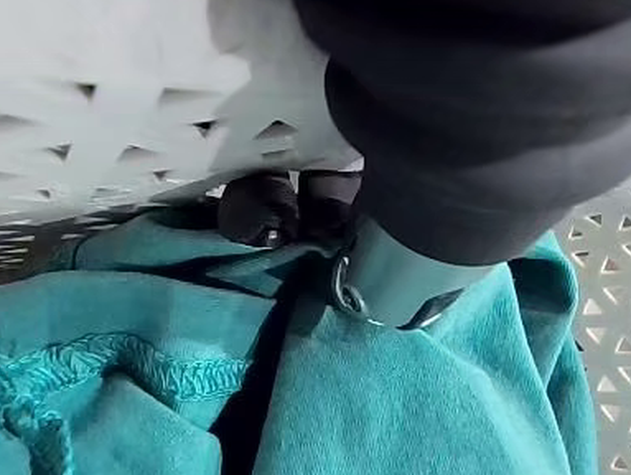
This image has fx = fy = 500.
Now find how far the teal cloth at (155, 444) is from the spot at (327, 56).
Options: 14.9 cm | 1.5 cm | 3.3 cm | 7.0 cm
7.0 cm
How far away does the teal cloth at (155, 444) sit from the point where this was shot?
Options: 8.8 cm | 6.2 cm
8.8 cm
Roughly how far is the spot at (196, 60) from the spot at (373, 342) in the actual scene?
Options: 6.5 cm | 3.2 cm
6.5 cm
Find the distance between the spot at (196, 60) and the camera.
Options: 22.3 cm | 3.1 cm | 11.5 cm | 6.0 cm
6.0 cm
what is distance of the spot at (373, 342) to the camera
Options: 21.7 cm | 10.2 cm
10.2 cm
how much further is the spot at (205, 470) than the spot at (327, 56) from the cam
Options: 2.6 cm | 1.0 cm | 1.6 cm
2.6 cm
